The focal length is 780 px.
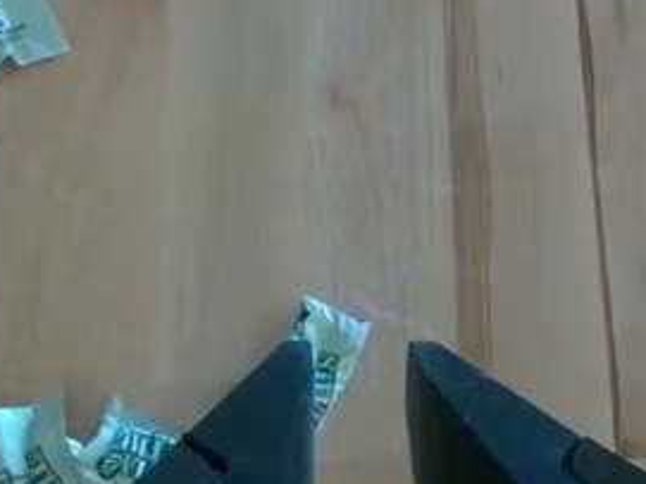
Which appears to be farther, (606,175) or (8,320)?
(606,175)

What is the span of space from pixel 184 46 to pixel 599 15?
0.436 ft

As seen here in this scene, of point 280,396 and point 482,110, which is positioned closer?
point 280,396

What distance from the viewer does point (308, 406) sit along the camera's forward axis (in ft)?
0.279

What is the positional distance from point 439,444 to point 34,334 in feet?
0.508

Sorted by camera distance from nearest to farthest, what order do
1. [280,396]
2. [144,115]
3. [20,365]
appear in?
[280,396]
[20,365]
[144,115]

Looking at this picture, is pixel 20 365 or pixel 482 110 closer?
pixel 20 365

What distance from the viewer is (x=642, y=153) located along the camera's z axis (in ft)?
0.793

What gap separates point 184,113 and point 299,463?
176 mm

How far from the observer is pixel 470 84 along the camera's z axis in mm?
243

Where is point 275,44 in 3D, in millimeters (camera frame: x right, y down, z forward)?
(-15, -61, 241)

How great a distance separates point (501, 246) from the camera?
0.231m

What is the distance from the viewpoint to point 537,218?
0.234m

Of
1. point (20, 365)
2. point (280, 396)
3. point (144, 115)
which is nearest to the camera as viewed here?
point (280, 396)

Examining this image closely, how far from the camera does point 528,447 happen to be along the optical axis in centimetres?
7.5

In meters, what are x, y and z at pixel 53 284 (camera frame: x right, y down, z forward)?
(-0.077, 0.012, 0.217)

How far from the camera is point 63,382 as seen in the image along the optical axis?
211mm

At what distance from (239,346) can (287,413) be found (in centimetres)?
13.9

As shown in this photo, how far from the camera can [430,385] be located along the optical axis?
9.4 cm

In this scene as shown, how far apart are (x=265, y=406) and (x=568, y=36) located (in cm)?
20.5

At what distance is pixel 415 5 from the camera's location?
0.248 metres

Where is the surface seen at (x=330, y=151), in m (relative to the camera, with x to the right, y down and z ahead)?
(0.002, -0.027, 0.234)

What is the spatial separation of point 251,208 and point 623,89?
12.3 cm
